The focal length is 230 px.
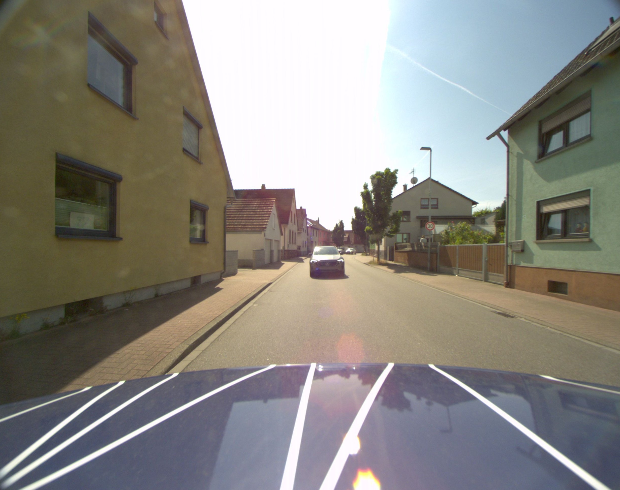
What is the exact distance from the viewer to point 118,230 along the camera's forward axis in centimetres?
500

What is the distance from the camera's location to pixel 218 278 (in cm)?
979

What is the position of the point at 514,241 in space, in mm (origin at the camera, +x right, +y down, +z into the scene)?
(7521, -123, 8309)

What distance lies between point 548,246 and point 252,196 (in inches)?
1165

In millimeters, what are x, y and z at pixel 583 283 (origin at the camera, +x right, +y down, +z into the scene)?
(7211, 1022, 5911)

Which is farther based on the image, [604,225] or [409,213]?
[409,213]

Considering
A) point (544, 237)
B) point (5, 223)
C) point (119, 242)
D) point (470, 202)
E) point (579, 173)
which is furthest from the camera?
point (470, 202)

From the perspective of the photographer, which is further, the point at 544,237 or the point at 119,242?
the point at 544,237

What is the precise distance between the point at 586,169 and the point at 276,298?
9353mm

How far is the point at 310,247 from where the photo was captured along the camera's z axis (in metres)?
49.3

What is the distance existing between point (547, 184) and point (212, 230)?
11468mm

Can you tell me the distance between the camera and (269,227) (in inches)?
748

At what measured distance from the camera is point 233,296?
7.37 meters

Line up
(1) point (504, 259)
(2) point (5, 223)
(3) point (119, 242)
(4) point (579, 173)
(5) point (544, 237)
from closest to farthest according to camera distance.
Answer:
(2) point (5, 223) → (3) point (119, 242) → (4) point (579, 173) → (5) point (544, 237) → (1) point (504, 259)

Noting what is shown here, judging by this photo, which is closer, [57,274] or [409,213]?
[57,274]

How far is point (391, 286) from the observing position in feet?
32.7

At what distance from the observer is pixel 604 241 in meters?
5.50

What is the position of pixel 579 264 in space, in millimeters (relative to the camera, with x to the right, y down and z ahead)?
(7284, 534, 6072)

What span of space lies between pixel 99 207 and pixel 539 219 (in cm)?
1187

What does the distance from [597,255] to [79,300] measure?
11.5 meters

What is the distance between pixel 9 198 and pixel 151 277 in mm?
2736

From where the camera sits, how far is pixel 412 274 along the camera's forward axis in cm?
1418

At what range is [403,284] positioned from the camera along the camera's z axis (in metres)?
10.7
